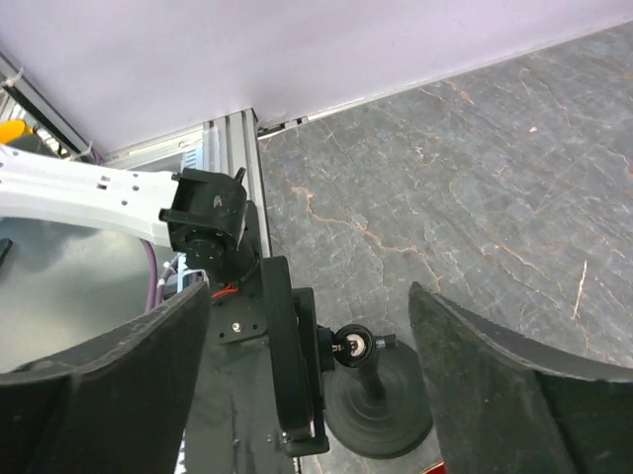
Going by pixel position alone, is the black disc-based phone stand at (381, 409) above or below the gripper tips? The black disc-based phone stand at (381, 409) appears below the gripper tips in the photo.
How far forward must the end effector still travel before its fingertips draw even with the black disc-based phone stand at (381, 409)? Estimated 3.1 centimeters.
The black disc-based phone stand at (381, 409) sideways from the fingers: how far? Roughly 6.5 centimeters to the right for the black disc-based phone stand at (381, 409).
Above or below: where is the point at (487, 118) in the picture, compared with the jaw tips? The point at (487, 118) appears above the jaw tips in the picture.
